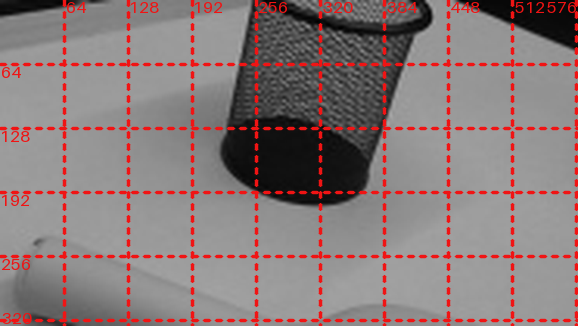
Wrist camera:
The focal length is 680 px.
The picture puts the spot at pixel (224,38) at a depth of 0.521 metres.
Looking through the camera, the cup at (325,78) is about 0.315 metres away.
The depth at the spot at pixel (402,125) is 0.456 metres.
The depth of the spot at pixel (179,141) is 0.378 metres.
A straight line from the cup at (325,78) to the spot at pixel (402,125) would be 0.152 metres long.
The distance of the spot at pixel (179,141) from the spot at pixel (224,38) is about 0.165 metres.
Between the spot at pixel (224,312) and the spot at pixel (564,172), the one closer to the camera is the spot at pixel (224,312).
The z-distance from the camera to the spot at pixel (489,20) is 0.697 metres.
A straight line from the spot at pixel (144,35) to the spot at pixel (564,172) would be 0.298 metres long.
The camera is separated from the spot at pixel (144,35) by 0.493 metres.
